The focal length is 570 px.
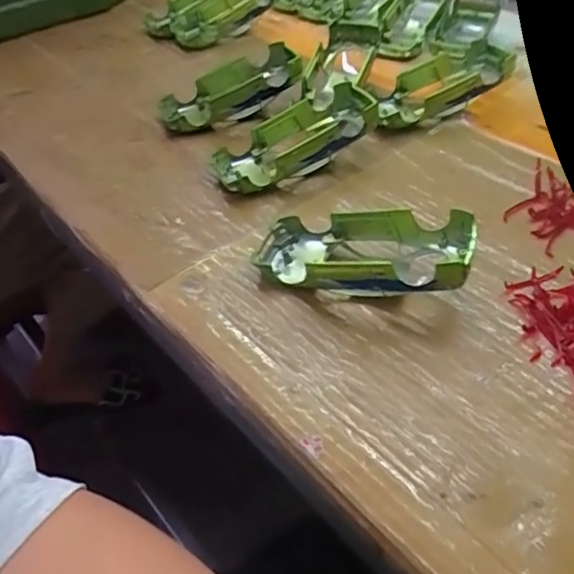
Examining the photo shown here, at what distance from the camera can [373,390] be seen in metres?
0.297

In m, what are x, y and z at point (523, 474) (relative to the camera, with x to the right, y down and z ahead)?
(0.109, 0.086, 0.262)

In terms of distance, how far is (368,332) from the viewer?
32.9 cm

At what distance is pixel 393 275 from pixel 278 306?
74mm

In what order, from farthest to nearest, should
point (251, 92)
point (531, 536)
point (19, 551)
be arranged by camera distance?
point (251, 92), point (531, 536), point (19, 551)

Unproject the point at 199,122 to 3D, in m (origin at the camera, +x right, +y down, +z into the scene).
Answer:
(-0.077, -0.145, 0.501)

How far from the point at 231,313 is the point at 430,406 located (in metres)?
0.126

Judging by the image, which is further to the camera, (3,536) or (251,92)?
(251,92)

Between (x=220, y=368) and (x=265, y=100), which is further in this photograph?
(x=265, y=100)

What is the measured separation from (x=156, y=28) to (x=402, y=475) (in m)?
0.609

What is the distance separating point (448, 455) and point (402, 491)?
0.029 metres

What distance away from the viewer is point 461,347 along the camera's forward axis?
0.318 meters

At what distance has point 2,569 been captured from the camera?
8.47 inches

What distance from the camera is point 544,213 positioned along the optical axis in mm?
400

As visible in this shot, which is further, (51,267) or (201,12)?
(51,267)

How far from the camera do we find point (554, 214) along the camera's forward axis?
398 mm

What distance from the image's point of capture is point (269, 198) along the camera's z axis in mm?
434

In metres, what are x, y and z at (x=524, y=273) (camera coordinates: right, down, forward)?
(0.149, -0.008, 0.356)

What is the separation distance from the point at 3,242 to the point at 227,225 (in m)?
0.494

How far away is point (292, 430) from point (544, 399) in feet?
0.426

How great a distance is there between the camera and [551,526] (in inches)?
9.69

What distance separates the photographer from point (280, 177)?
1.412 feet

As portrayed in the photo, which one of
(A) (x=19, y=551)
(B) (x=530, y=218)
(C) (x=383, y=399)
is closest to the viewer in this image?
(A) (x=19, y=551)
